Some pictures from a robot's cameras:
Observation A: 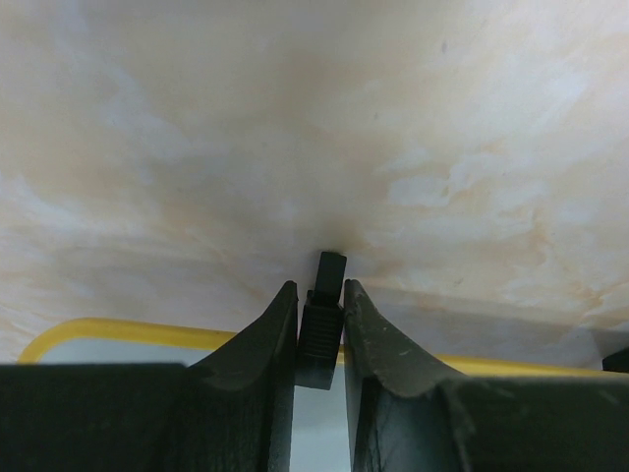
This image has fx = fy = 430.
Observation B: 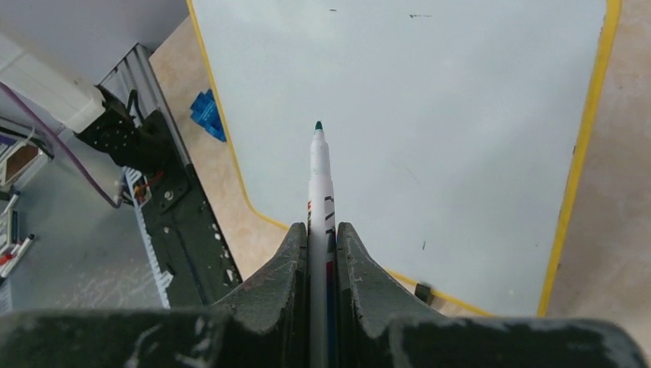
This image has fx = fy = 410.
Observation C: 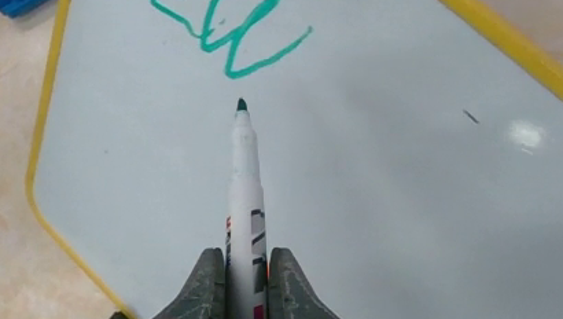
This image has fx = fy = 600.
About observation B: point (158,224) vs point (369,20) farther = point (158,224)
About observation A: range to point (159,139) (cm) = 10.9
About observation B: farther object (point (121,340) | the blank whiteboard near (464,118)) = blank whiteboard near (464,118)
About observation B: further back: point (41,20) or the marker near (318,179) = point (41,20)
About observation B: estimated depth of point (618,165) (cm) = 35.6
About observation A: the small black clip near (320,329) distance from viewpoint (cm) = 13.2
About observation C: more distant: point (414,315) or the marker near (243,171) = point (414,315)
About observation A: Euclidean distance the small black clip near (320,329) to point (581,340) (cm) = 13.2
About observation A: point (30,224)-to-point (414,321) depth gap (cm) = 3.4
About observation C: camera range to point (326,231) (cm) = 24.3
